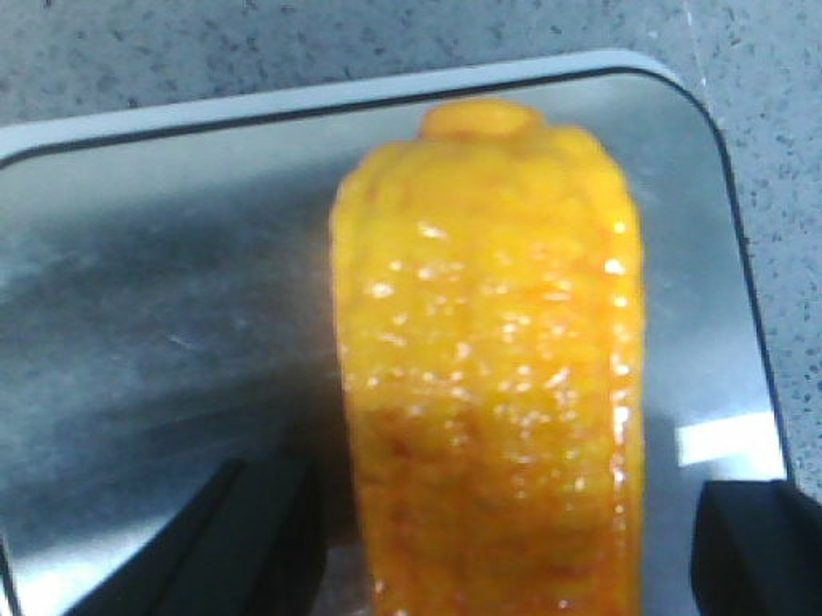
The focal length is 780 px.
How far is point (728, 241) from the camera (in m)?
0.15
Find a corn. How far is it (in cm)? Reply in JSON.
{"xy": [487, 256], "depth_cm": 9.5}
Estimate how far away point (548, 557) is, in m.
0.10
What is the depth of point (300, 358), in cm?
13.0
